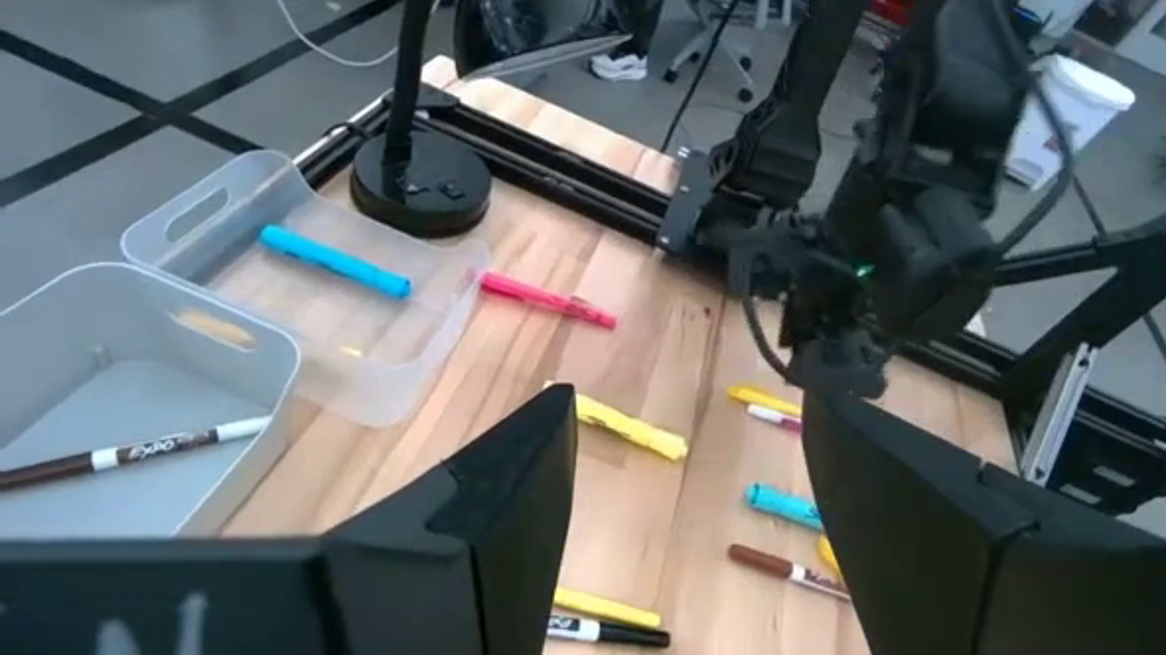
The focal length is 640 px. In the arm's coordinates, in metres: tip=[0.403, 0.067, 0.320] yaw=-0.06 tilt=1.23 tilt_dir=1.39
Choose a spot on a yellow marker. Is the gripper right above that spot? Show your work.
Yellow marker: at (588, 604)
Where the gripper would land: below the picture
Gap right in the picture ~ 0.063 m
Gap up in the picture ~ 0.108 m
Picture right, in the arm's axes = (cos(yaw), sin(yaw)) = (cos(-0.06), sin(-0.06)) = (0.998, -0.060)
Picture up, in the arm's axes = (-sin(yaw), cos(yaw)) = (0.060, 0.998)
Move = gap right * picture right + gap up * picture up = 0.063 * (0.998, -0.060) + 0.108 * (0.060, 0.998) = (0.069, 0.104) m
Target = tip + move = (0.403, 0.067) + (0.069, 0.104) = (0.472, 0.171) m
Length of the move = sqrt(0.069**2 + 0.104**2) = 0.125 m
Lined up (within 0.02 m)? 0.125 >= 0.02, so no
